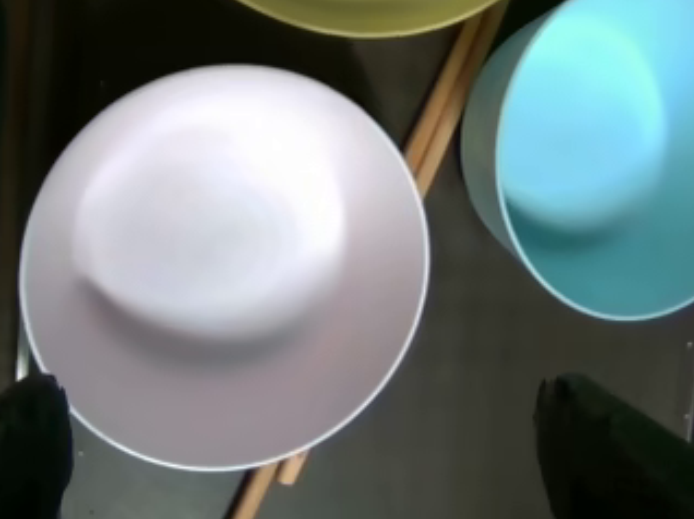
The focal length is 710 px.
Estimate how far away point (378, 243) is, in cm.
24.2
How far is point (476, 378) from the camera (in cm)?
28.6
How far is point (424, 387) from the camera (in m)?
0.280
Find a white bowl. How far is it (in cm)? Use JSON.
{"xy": [230, 245], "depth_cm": 25.1}
